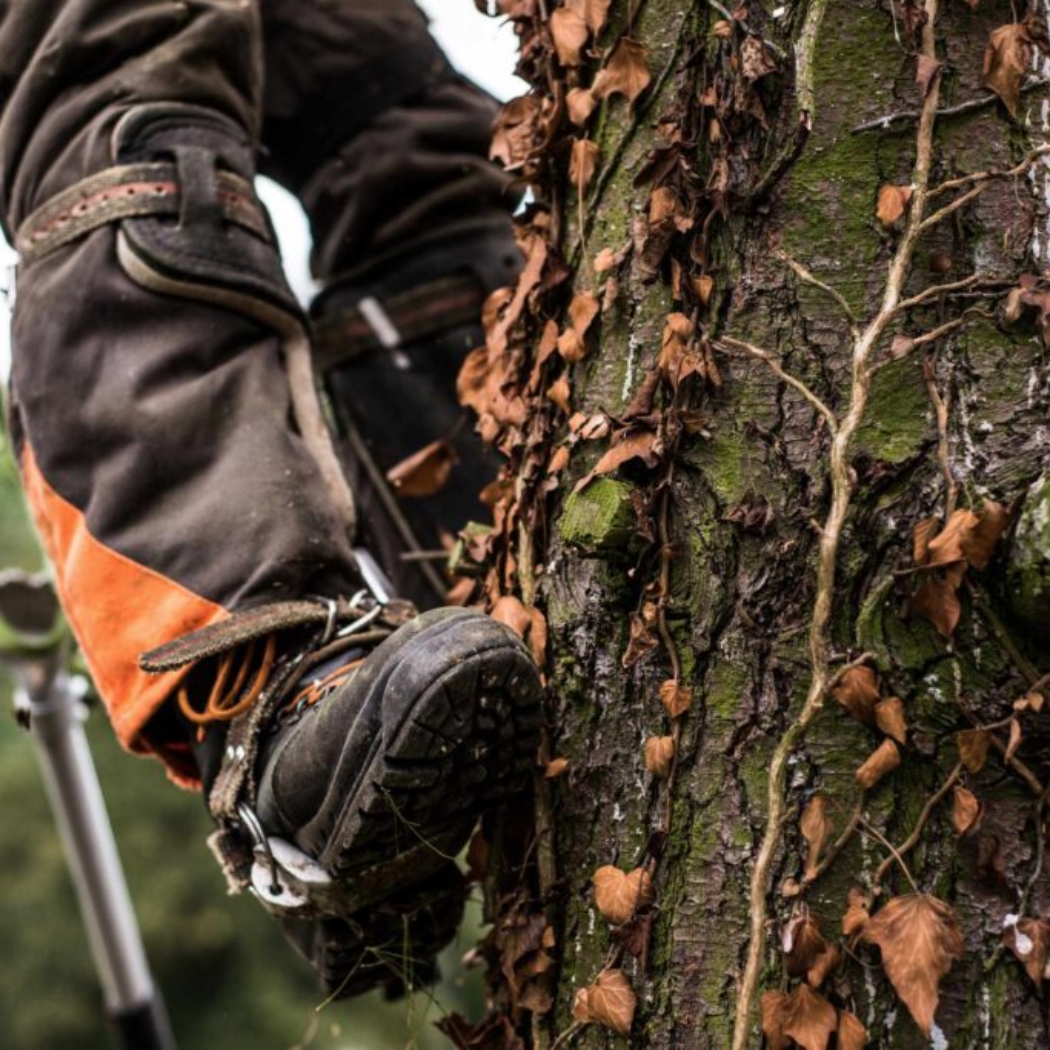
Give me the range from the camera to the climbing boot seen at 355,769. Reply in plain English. The depth is 148 centimetres.
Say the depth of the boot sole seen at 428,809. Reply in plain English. Roughly 148 centimetres from the viewpoint.
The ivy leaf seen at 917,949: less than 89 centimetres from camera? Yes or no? No.
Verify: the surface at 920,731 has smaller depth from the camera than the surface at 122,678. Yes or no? Yes.
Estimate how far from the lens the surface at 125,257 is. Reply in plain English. It's about 175 centimetres away.
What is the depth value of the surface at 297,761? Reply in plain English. Estimated at 155 centimetres.
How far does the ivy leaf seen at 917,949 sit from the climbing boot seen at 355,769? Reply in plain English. Around 33 centimetres.
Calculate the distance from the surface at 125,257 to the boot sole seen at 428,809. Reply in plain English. Just about 47 centimetres.
